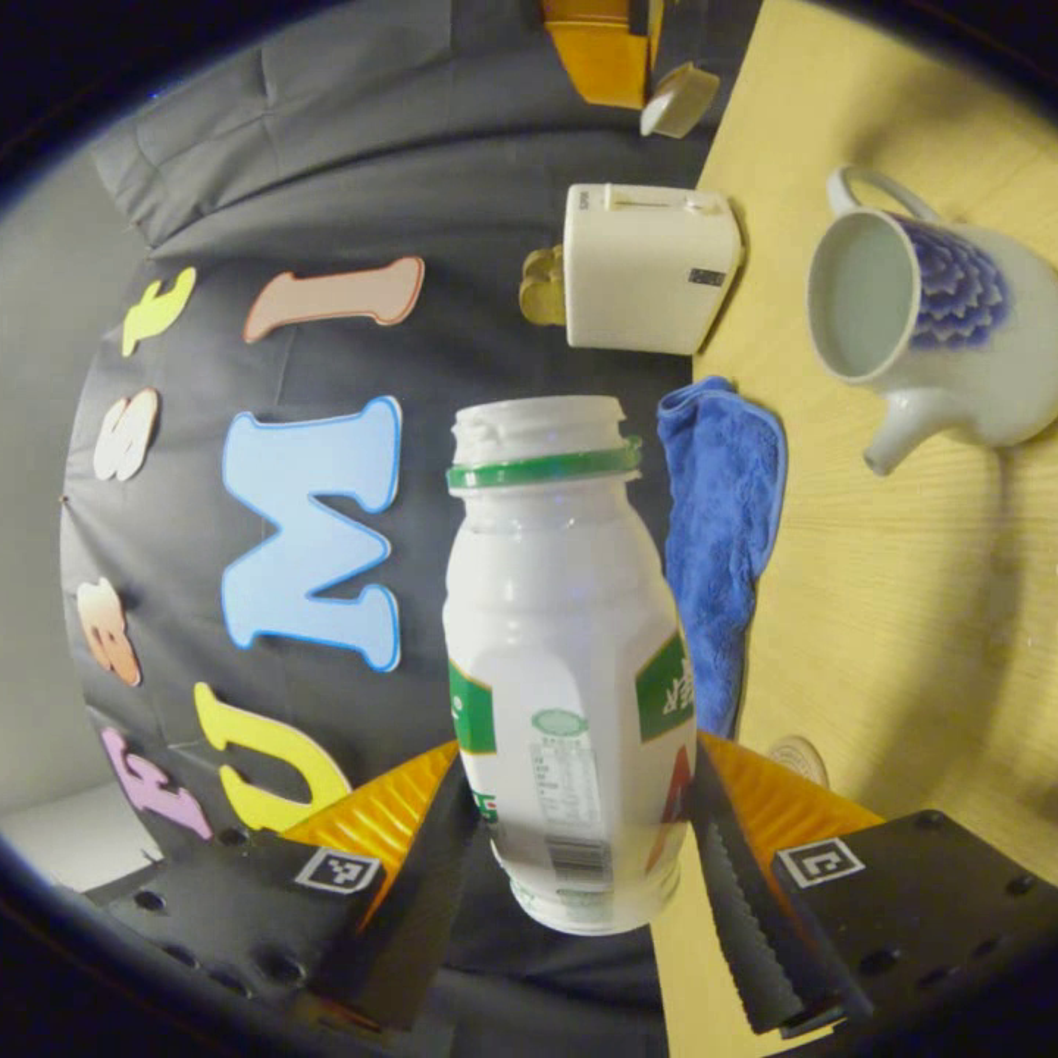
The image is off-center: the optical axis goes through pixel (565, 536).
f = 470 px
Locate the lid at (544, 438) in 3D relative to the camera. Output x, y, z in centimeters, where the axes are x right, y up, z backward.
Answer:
-0.4, 2.0, -8.2
